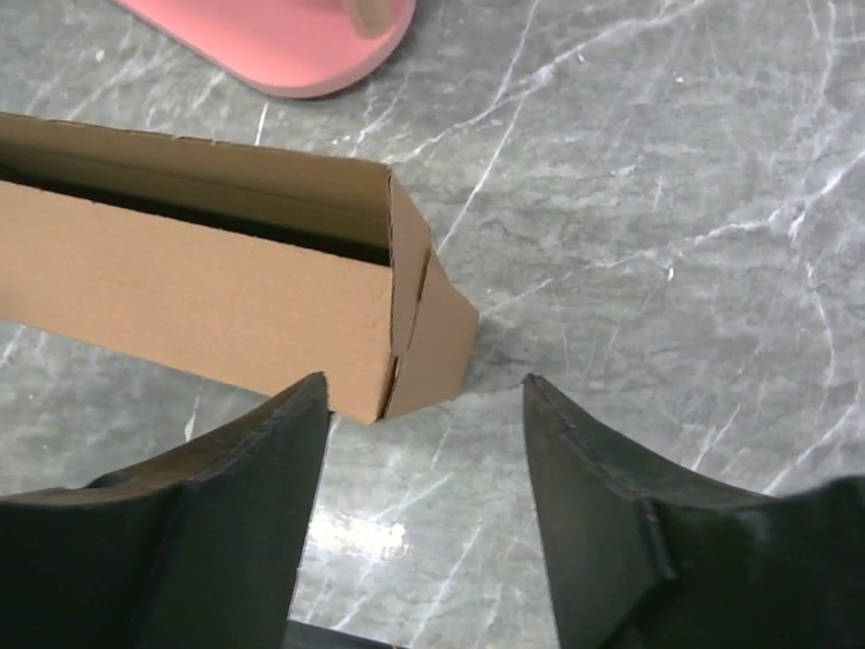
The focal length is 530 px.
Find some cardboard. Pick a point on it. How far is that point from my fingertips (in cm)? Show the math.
Where the fingertips would meet: pixel (424, 388), depth ≈ 14.9 cm
Cardboard: pixel (253, 269), depth ≈ 21.3 cm
Forward = object depth - fingertip depth = 21.3 - 14.9 = 6.4 cm
Right of the fingertips ≈ -7.1 cm
Down from the fingertips ≈ -3.9 cm
Distance = √(forward² + right² + down²) = √(6.4² + (-7.1)² + (-3.9)²) = 10.3 cm
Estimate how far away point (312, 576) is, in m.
0.373
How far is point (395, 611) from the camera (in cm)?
36.0
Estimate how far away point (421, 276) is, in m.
0.211
